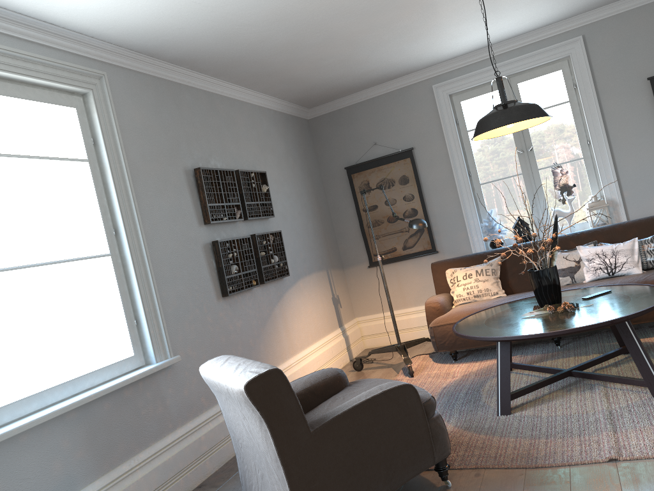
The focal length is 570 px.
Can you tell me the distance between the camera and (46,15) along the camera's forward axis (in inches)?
117

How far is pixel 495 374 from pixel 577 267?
124 centimetres

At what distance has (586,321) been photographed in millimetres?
3062

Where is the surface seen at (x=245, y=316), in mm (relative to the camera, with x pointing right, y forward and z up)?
(-625, 4345, -570)

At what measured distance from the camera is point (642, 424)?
2747mm

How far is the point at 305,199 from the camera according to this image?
5.85 metres

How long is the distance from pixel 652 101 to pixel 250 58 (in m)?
3.61

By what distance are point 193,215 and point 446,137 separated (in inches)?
115

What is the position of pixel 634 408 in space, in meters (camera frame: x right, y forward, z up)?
(1.61, 2.97, -0.87)

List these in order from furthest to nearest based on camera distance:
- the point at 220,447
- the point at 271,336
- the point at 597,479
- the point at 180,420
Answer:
the point at 271,336
the point at 220,447
the point at 180,420
the point at 597,479

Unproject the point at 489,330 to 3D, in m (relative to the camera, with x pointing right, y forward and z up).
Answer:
(0.98, 3.42, -0.54)

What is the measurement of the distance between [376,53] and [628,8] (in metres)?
2.35

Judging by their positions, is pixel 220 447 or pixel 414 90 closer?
pixel 220 447

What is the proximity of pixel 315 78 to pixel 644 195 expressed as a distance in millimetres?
3208

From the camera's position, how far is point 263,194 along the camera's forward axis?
16.1 ft

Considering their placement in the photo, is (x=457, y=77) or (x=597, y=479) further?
(x=457, y=77)

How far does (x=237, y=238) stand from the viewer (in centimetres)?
434

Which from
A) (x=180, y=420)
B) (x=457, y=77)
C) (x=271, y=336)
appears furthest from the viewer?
(x=457, y=77)

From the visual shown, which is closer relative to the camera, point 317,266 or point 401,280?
point 317,266

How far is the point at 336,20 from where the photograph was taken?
398cm

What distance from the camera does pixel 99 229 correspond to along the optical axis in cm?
341

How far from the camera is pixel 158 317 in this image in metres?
3.42

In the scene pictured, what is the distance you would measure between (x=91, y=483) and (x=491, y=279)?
3.51 m
